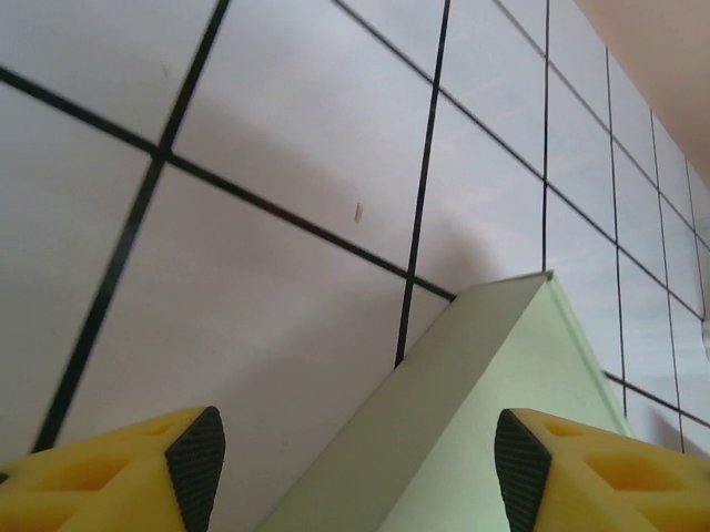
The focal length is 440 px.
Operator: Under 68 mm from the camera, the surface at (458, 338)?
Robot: no
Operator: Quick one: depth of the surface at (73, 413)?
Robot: The camera is separated from the surface at (73, 413) by 98 mm.
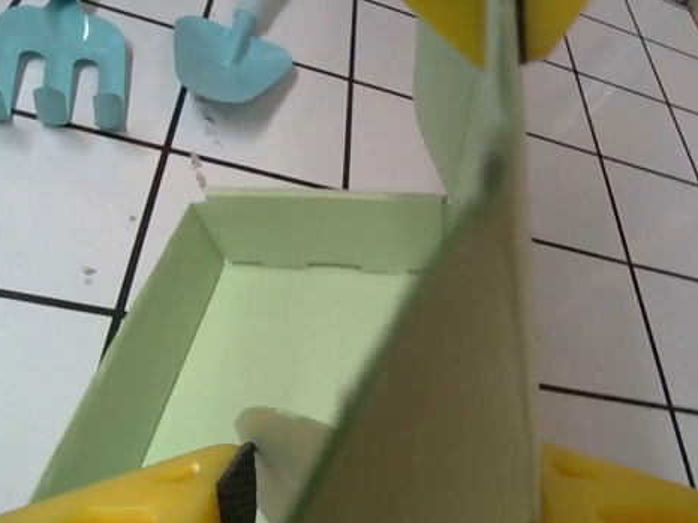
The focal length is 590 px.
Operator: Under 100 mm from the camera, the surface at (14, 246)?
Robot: no
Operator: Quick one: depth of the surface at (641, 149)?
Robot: The camera is separated from the surface at (641, 149) by 469 mm.
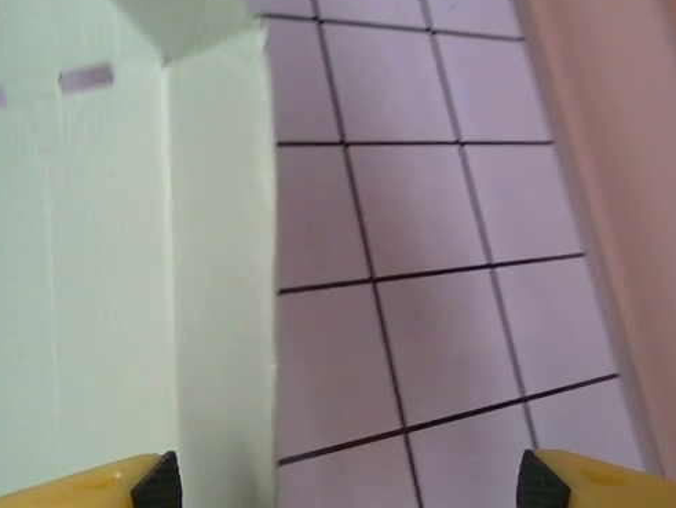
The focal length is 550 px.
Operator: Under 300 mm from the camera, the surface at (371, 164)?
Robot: no
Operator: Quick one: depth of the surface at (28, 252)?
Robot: The camera is separated from the surface at (28, 252) by 151 mm.
